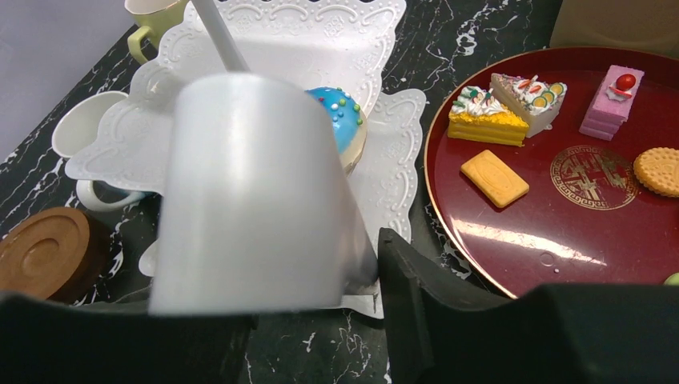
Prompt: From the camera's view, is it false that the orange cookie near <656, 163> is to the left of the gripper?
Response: Yes

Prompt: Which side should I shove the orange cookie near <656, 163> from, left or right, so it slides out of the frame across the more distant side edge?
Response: Right

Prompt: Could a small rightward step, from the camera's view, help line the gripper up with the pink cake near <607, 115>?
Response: Yes

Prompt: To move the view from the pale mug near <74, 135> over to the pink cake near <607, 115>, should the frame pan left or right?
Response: Right

